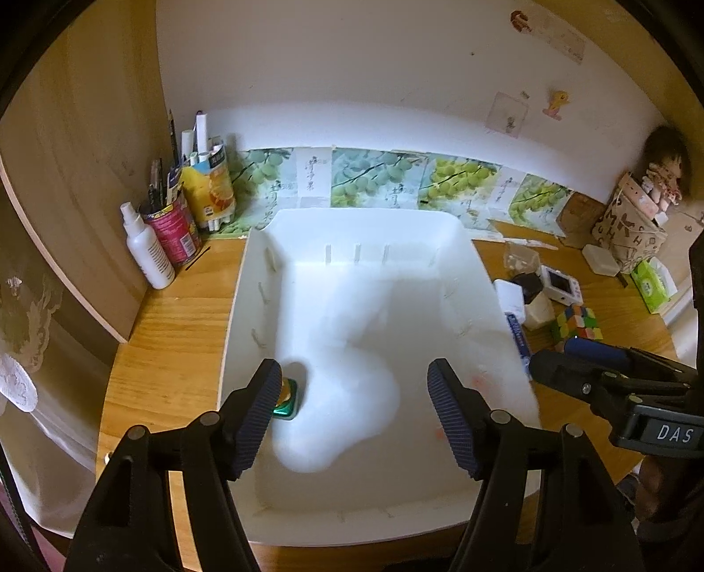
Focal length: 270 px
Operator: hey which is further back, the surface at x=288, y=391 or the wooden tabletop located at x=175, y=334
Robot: The wooden tabletop located at x=175, y=334.
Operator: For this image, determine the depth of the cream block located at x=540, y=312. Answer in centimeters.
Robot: About 30.6 centimeters.
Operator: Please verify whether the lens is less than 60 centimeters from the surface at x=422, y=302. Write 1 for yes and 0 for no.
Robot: 1
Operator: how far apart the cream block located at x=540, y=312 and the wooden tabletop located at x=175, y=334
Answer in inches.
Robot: About 18.7 inches.
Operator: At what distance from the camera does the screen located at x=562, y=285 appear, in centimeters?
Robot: About 34.3 centimeters.
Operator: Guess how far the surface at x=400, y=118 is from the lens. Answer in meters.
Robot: About 0.354 meters.
